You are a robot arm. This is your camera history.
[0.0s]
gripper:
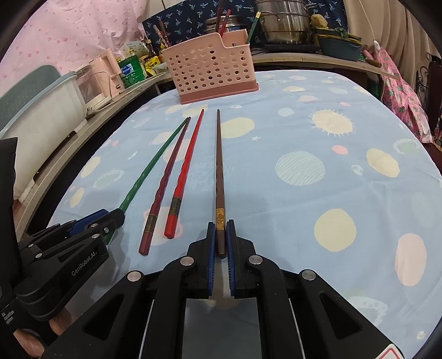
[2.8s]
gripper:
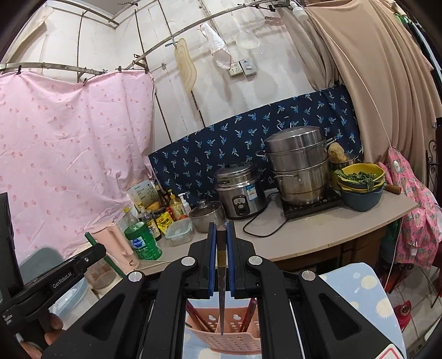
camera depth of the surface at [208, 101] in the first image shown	32.8 centimetres
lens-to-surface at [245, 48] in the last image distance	73.3 centimetres
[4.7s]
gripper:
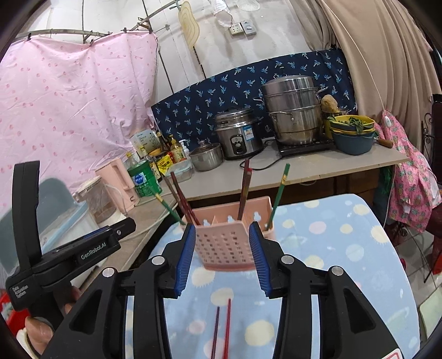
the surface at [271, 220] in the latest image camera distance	32.3 centimetres
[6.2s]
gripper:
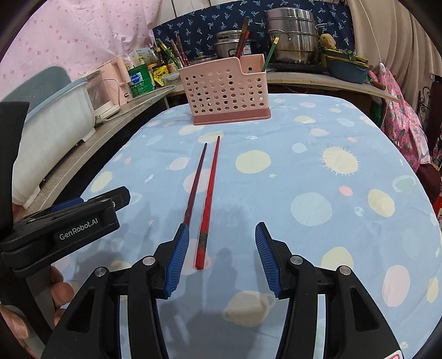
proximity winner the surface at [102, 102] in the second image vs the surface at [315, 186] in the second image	the surface at [315, 186] in the second image
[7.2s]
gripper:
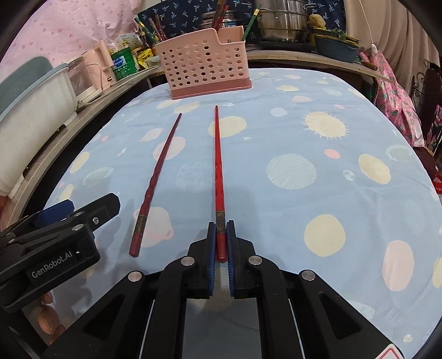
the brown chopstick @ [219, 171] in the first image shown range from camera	16.7 centimetres
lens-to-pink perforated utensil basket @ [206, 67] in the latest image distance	28.7 centimetres
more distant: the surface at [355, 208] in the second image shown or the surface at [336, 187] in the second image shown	the surface at [336, 187] in the second image shown
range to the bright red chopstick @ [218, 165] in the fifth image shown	17.1 centimetres
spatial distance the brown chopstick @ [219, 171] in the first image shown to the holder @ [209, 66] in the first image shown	26.1 centimetres
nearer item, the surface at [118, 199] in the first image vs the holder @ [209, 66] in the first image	the surface at [118, 199] in the first image
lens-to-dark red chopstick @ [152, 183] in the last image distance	17.5 centimetres
